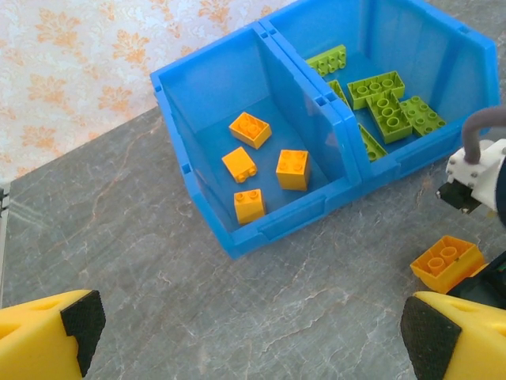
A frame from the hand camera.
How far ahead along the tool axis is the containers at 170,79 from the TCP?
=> 34.4 centimetres
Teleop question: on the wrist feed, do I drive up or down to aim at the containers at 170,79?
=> Up
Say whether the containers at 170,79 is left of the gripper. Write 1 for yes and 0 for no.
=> 1
